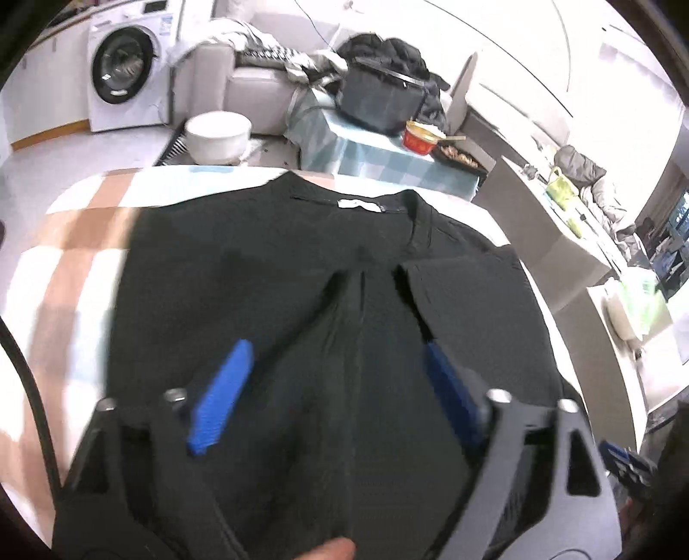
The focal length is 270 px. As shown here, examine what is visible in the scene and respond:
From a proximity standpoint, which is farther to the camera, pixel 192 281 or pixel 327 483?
pixel 192 281

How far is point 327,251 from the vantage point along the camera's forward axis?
26.4 cm

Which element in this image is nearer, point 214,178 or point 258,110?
point 214,178

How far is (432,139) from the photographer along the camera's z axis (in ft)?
2.75

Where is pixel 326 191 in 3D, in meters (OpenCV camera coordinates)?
(-0.017, -0.104, 0.340)

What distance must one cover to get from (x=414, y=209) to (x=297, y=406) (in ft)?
1.00

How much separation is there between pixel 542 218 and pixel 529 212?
0.07m

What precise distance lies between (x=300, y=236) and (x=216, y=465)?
217 millimetres

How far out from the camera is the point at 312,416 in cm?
15.6

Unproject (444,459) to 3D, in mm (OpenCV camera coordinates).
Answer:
(82, 146, 155)

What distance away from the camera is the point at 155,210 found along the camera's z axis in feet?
0.73

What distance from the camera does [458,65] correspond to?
2.03 metres

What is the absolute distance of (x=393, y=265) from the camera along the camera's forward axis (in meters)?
0.28

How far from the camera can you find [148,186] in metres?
0.26

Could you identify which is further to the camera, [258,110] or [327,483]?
[258,110]

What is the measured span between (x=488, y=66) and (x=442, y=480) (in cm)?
340.2

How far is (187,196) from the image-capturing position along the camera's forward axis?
26.4cm
